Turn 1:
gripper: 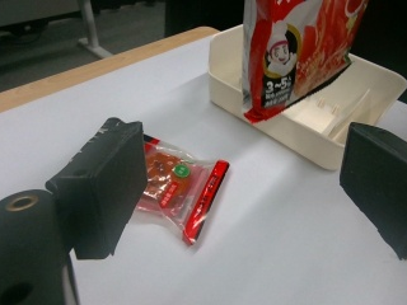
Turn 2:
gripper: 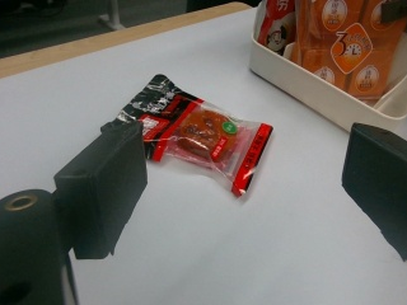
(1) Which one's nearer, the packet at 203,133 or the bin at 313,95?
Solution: packet
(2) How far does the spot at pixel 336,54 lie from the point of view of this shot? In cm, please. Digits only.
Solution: 33.6
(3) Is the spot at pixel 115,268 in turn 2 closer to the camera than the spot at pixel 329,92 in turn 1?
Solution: yes
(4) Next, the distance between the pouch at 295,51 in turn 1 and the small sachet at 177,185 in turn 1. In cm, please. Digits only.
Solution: 16.3
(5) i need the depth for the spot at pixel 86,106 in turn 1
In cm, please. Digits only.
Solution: 38.8
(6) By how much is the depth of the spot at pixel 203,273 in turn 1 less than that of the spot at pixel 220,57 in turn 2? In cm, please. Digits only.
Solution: 19.3
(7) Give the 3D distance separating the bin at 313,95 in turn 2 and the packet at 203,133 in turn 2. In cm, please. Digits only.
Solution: 16.3
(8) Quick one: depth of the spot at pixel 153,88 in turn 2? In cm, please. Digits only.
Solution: 33.2
